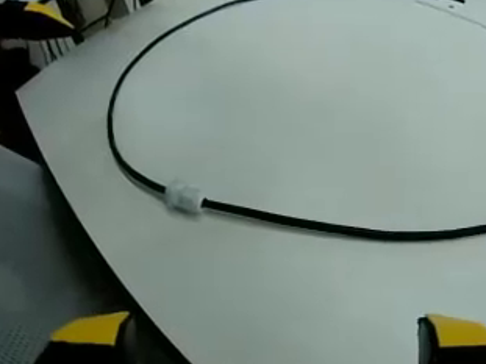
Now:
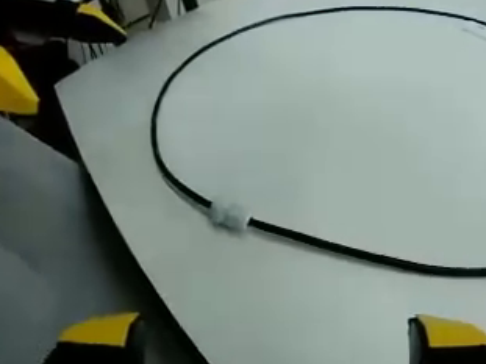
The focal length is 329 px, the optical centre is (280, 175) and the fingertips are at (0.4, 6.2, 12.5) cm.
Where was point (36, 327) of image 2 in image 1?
[10, 324]
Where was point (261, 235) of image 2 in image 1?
[216, 215]
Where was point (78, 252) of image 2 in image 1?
[45, 250]
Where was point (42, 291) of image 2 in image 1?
[13, 290]
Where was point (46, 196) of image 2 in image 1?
[11, 199]
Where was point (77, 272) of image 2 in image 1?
[43, 269]
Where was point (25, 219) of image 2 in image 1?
out of view
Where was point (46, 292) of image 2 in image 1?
[16, 291]
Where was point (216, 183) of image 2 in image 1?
[173, 170]
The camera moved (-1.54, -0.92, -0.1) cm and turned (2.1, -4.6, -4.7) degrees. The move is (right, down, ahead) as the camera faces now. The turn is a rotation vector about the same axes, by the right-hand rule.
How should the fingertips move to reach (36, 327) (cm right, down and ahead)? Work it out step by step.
Match in image 1: (10, 324)
Lens distortion: too large to triangulate
Estimated depth ≈ 14.6 cm
Right of the camera ≈ -15.2 cm
Down from the camera ≈ 9.5 cm
Offset = (right, down, depth) − fingertips = (-15.2, 9.5, 14.6) − (0.4, 6.2, 12.5) = (-15.6, 3.3, 2.1) cm
Is that point where the fingertips would close? no
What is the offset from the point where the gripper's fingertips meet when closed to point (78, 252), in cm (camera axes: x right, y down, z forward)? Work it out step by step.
Match in image 1: (45, 250)
Lens distortion: too large to triangulate
Estimated depth ≈ 23.4 cm
Right of the camera ≈ -17.0 cm
Down from the camera ≈ 6.5 cm
Offset = (right, down, depth) − fingertips = (-17.0, 6.5, 23.4) − (0.4, 6.2, 12.5) = (-17.4, 0.3, 10.9) cm
Is that point where the fingertips would close? no
